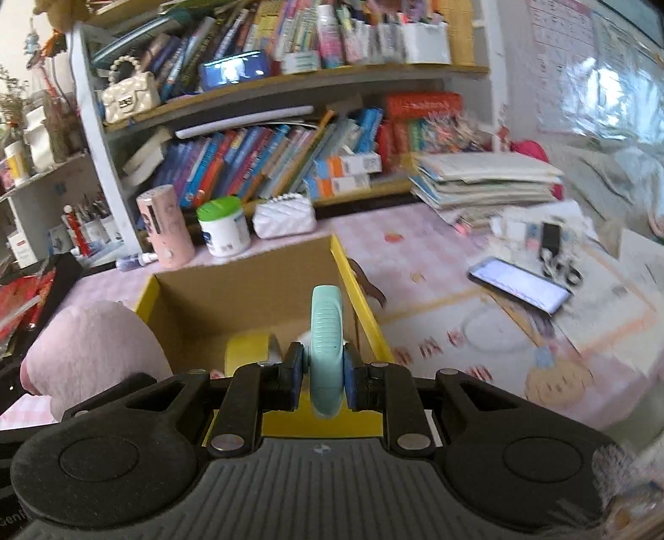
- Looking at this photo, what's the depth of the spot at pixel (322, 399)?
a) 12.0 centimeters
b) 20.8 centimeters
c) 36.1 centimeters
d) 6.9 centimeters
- a
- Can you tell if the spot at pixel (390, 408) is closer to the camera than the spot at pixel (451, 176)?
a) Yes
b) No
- a
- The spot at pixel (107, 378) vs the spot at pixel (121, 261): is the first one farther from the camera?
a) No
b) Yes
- a
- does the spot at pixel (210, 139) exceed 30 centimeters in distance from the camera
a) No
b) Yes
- b
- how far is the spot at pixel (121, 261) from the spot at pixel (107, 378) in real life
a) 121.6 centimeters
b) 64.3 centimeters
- b
